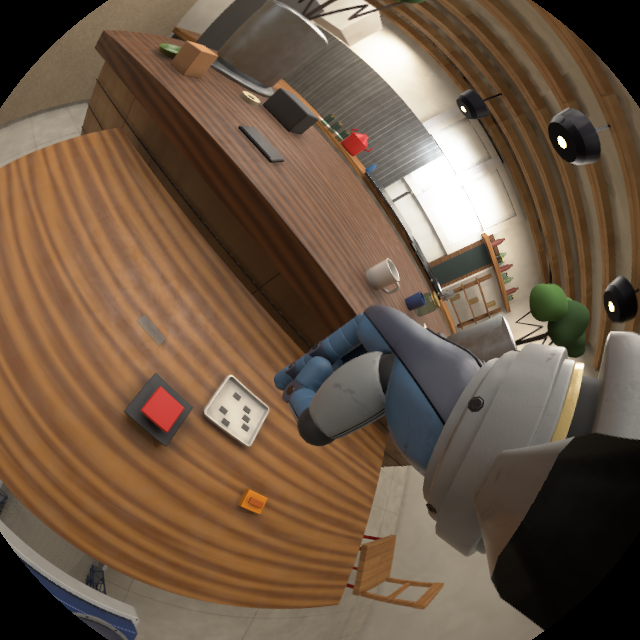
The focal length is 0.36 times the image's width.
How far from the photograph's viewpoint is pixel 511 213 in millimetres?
2565

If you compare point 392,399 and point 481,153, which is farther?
point 481,153

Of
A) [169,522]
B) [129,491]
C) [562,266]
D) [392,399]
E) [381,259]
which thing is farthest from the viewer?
[562,266]

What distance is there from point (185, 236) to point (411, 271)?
1.356m

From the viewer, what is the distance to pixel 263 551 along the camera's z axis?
358mm

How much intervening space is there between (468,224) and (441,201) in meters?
0.594

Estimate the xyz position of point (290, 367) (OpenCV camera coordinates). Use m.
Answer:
(-0.018, 0.029, 0.141)

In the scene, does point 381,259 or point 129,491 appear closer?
point 129,491

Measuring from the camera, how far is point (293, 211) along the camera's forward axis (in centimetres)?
56.3

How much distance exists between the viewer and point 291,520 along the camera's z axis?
1.506 ft

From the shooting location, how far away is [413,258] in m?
2.857

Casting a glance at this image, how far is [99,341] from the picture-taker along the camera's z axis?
306 mm

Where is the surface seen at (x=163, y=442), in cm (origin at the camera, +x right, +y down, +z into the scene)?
(-28.1, 22.0, 30.7)

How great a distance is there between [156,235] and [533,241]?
15.715ft

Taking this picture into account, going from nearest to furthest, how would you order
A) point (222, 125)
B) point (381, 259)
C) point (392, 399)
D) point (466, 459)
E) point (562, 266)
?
point (466, 459) → point (392, 399) → point (222, 125) → point (381, 259) → point (562, 266)

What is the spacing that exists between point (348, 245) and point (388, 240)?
25.14 inches

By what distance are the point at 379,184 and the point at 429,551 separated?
457.6 cm

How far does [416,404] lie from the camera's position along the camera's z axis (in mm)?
59

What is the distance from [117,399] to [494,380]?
51.7 cm

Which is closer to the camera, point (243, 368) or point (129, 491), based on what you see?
point (129, 491)

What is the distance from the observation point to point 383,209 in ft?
8.298

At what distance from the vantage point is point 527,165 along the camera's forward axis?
162.7cm

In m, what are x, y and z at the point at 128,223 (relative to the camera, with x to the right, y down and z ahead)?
(-0.485, -0.245, 0.408)
